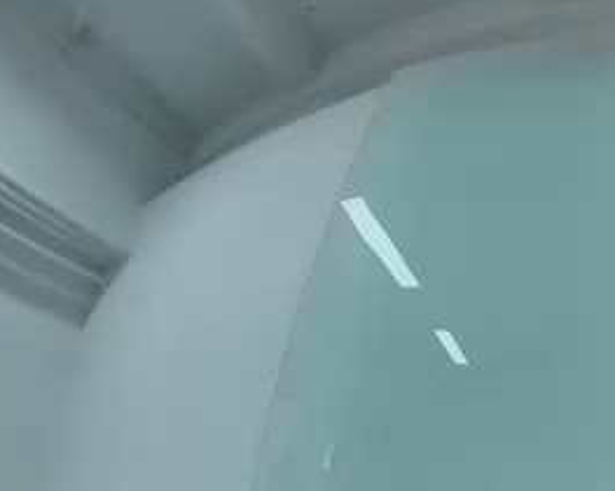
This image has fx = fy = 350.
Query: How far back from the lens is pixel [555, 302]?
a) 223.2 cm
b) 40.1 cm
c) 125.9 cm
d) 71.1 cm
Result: b) 40.1 cm
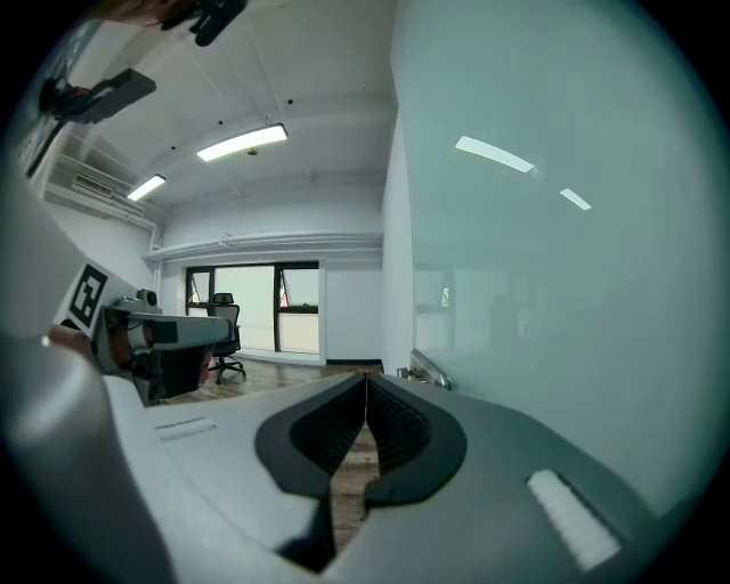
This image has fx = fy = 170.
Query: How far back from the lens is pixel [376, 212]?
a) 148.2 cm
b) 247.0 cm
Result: b) 247.0 cm
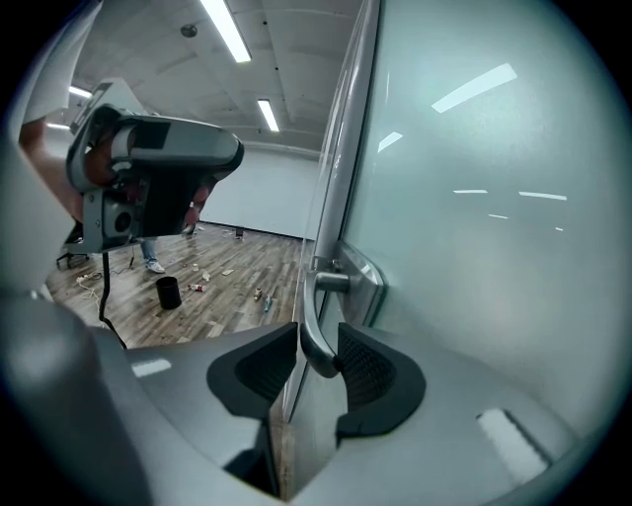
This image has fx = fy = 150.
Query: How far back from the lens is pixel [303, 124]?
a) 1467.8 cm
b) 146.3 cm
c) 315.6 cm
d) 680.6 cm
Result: c) 315.6 cm
